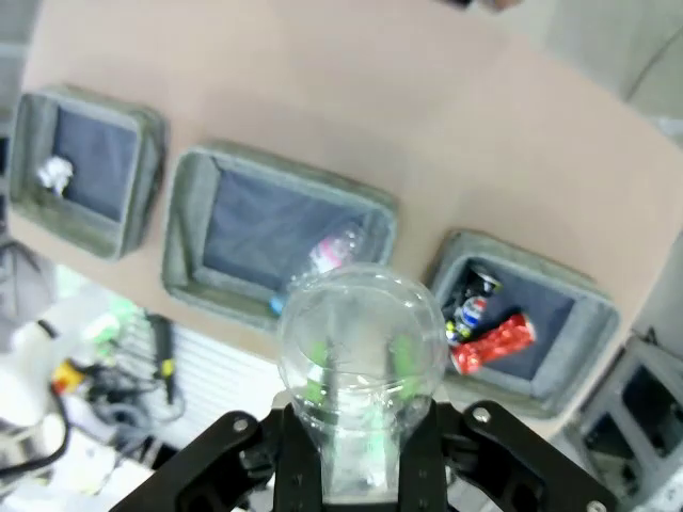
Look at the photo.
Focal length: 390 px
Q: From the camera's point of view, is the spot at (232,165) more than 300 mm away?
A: Yep.
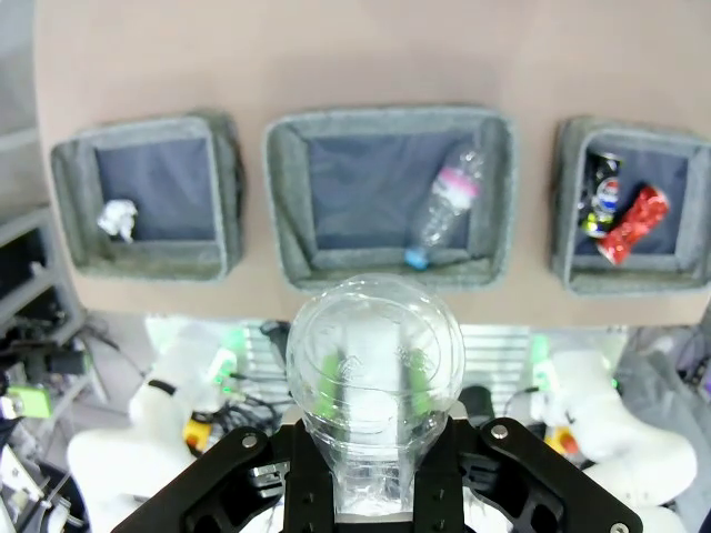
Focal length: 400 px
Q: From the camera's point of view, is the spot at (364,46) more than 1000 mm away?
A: Nope.
